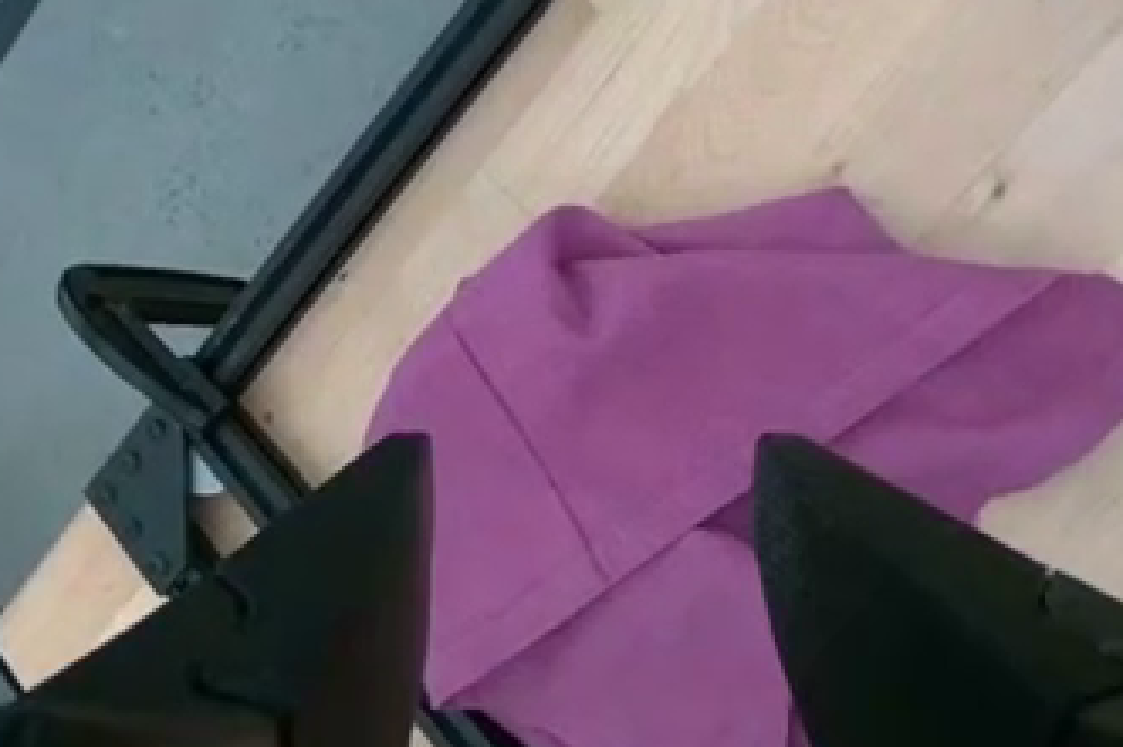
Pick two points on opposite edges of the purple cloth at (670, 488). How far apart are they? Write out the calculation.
Physical span ~ 21.7 cm
Edges: (472, 705), (895, 244)
Span in the image = sqrt((895 - 472)**2 + (705 - 244)**2) = 626 px
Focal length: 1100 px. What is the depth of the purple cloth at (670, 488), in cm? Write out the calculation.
Distance from the camera = focal length * physical span / span in the image = 1100 * 21.7 / 626 = 38.1 cm
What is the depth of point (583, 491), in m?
0.37
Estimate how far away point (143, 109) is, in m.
1.58
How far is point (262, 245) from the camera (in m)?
1.48
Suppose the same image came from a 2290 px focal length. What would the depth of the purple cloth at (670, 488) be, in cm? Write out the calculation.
Distance from the camera = focal length * physical span / span in the image = 2290 * 21.7 / 626 = 79.4 cm
